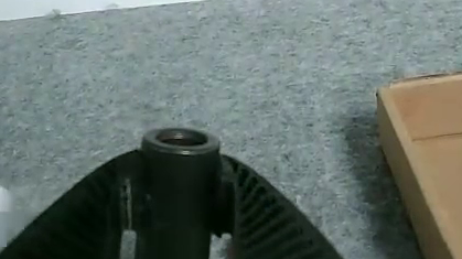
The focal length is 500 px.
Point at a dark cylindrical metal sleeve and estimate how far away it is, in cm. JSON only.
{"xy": [181, 175], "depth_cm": 11.4}
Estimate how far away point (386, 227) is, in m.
0.232
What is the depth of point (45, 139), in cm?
33.1
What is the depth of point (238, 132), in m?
0.303
